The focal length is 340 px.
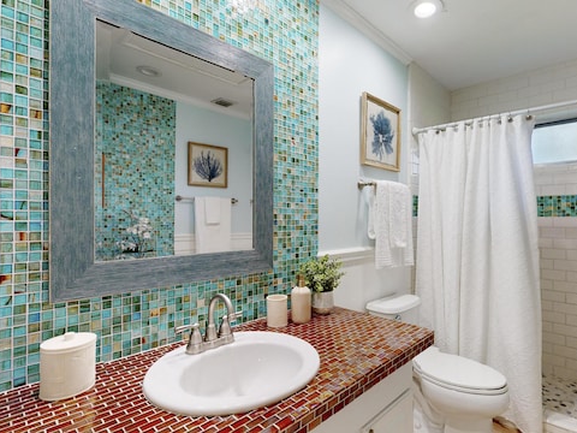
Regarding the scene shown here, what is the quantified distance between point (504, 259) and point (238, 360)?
1.54 m

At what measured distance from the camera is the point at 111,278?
1040 mm

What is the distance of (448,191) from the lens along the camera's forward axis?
205cm

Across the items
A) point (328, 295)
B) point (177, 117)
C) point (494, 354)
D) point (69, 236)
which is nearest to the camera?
point (69, 236)

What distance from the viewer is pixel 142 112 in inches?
44.4

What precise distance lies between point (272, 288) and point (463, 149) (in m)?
1.46

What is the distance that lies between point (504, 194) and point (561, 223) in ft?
3.09

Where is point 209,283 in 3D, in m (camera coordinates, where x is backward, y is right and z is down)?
(-1.27, -0.28, 0.24)

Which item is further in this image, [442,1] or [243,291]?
[442,1]

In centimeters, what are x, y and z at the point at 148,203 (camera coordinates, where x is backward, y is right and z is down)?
(-112, -44, -4)

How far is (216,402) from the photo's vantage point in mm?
792

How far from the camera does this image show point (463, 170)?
6.55ft

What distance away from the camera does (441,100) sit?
9.19 ft

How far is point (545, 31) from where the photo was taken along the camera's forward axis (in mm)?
1933

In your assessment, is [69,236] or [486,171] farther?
[486,171]

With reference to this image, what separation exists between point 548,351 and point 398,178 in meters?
1.73

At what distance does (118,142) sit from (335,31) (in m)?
1.30

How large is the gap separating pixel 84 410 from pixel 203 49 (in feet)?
3.71

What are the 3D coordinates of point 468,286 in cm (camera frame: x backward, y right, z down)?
(-194, 109, 43)

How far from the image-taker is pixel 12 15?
0.92m

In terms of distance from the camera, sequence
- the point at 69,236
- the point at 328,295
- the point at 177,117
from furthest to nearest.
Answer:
the point at 328,295
the point at 177,117
the point at 69,236

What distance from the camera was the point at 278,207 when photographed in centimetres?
148

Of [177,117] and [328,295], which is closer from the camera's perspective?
[177,117]
